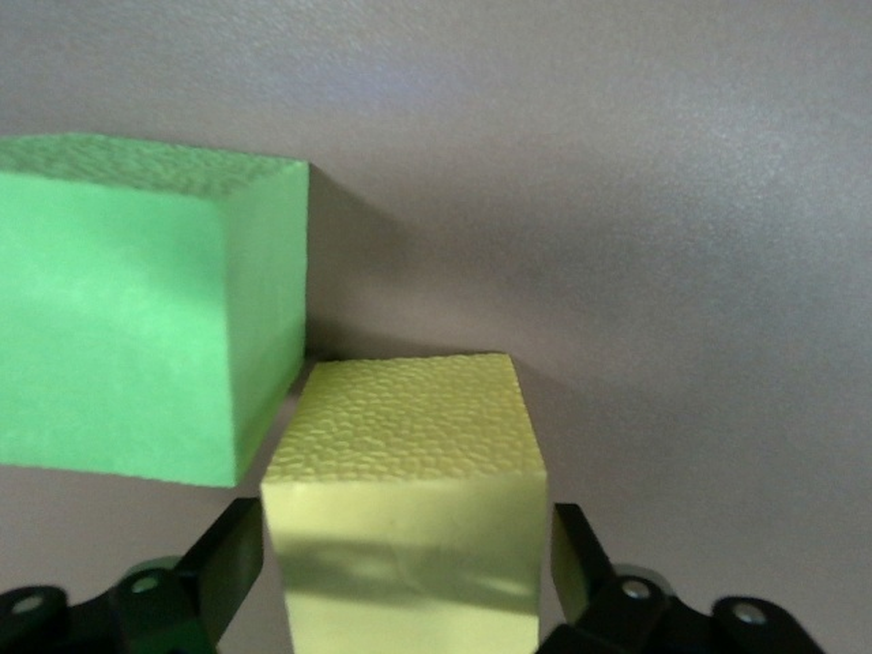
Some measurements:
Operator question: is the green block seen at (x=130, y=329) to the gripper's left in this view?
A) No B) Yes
B
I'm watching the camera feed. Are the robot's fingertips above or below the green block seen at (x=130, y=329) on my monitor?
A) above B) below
B
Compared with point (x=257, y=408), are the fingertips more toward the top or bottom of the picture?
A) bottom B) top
A
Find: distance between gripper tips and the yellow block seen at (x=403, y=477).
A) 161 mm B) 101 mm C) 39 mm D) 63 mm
D
